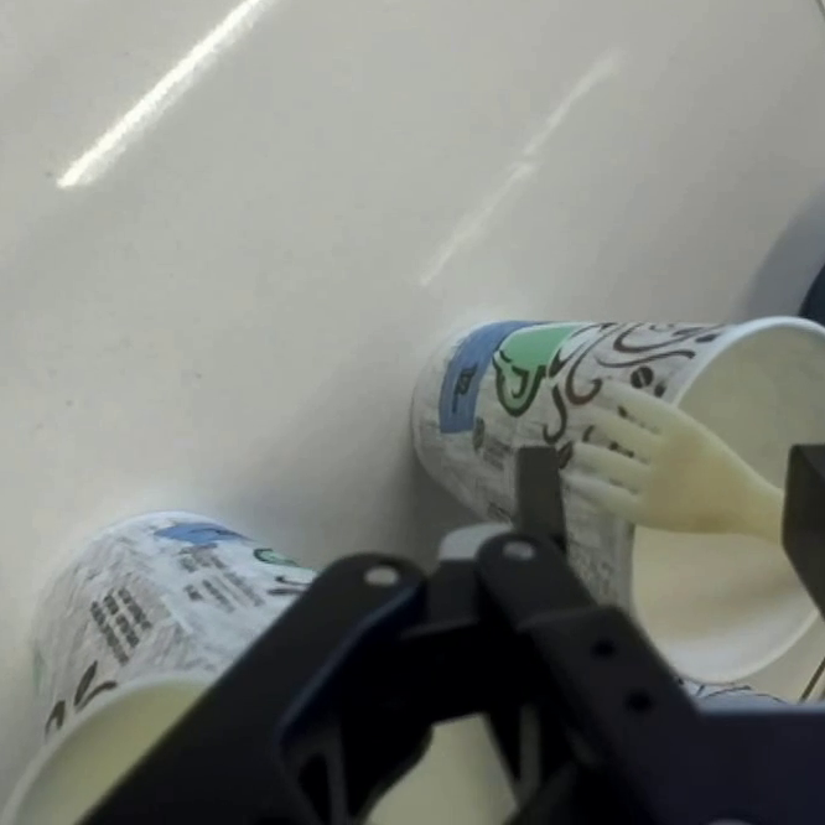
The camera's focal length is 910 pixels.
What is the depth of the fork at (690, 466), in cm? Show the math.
Real span ≈ 2.2 cm
Edges: (662, 529), (708, 429)
Apparent span = √((708 − 662)² + (529 − 429)²) = 110 px
Distance from the camera = focal length × real span ÷ apparent span = 910 × 2.2 ÷ 110 = 18.2 cm
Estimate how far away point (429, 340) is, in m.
0.28
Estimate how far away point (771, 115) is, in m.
0.36
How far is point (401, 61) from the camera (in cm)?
25.9
